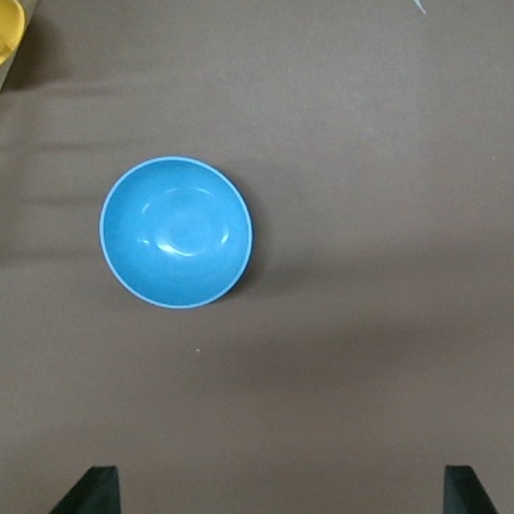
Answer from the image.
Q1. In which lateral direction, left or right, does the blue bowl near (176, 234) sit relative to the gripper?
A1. Left

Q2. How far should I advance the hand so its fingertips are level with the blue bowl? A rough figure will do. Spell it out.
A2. Thirty-six centimetres

